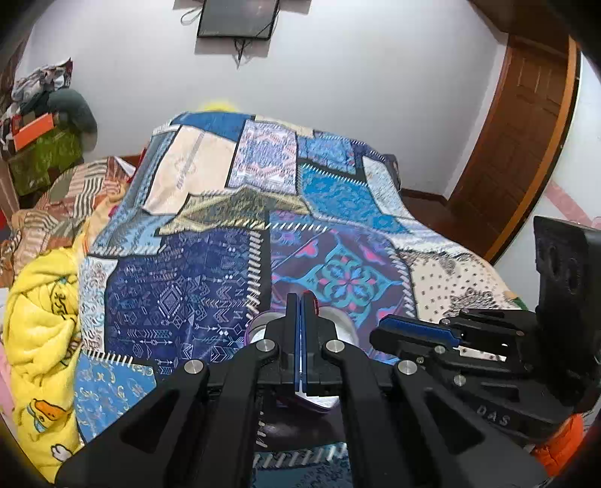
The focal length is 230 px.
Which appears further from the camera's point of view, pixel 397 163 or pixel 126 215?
pixel 397 163

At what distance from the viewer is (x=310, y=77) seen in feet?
3.681

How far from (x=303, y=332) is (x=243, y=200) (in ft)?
1.131

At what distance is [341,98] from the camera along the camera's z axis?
49.08 inches

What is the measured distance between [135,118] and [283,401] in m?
1.588

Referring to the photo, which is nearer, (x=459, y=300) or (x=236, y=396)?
(x=236, y=396)

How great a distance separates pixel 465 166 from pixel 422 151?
55.8 centimetres

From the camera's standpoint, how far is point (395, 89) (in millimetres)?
1231

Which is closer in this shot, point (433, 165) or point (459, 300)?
point (459, 300)

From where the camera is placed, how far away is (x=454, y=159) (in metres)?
1.730

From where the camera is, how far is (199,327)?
0.191 meters

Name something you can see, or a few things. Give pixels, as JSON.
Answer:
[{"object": "screen", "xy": [238, 16]}, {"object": "box", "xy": [340, 319]}, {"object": "wooden door", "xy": [515, 149]}, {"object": "yellow blanket", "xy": [41, 311]}]

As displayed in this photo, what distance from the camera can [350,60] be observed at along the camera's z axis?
3.484 ft

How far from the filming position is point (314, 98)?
122.3cm

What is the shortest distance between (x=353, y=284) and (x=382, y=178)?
0.565 m

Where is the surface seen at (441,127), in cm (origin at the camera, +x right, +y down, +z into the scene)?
(114.9, -94.6, 147.1)

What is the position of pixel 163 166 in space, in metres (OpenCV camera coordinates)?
(-0.305, -0.168, 0.427)

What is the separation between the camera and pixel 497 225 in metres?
1.369
